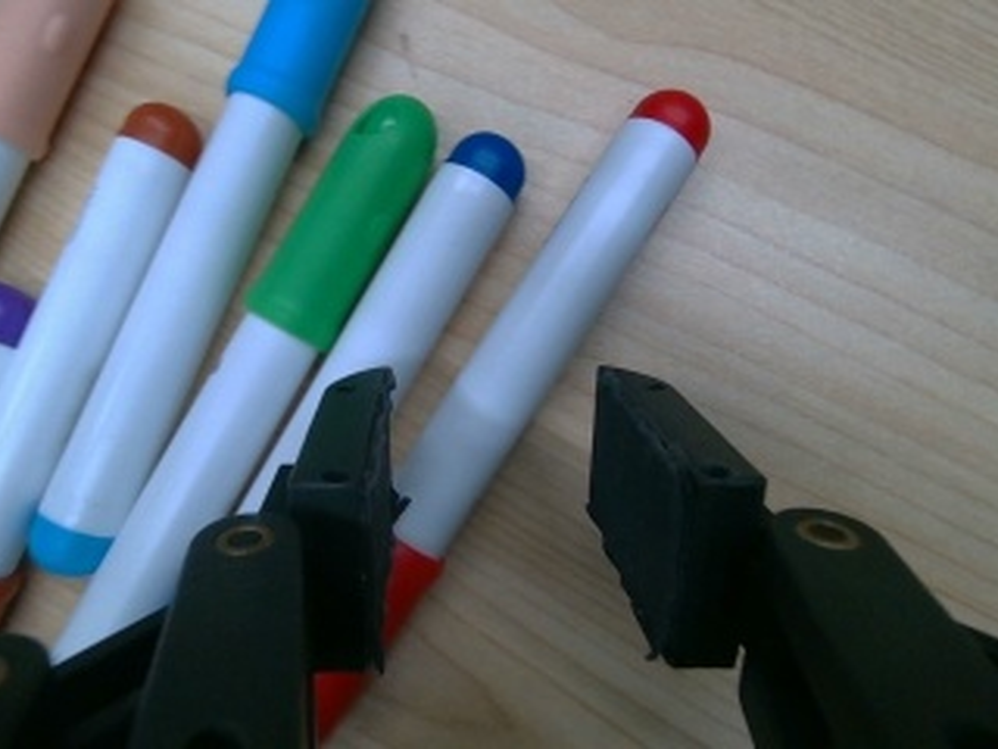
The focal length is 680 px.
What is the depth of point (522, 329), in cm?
11.4
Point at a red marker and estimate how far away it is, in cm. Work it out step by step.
Position in the image: (494, 397)
Edges: (488, 338), (554, 379)
Apparent size = √((554 - 488)² + (379 - 338)²) = 78 px
True size ≈ 1.4 cm
Distance = focal length · true size / apparent size = 680 · 1.4 / 78 = 12.2 cm
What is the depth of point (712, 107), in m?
0.13
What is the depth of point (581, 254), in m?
0.11
